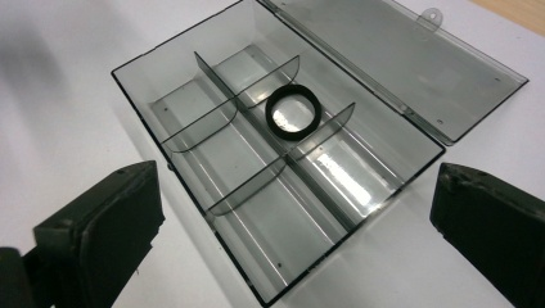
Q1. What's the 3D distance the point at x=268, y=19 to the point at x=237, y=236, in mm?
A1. ~165 mm

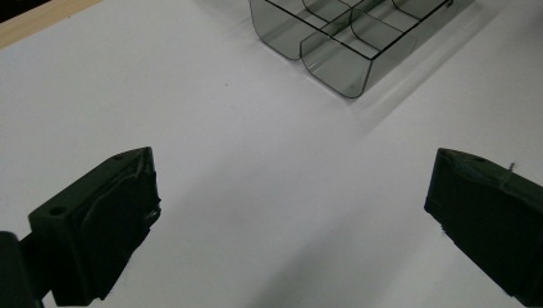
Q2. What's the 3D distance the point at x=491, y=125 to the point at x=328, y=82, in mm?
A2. ~118 mm

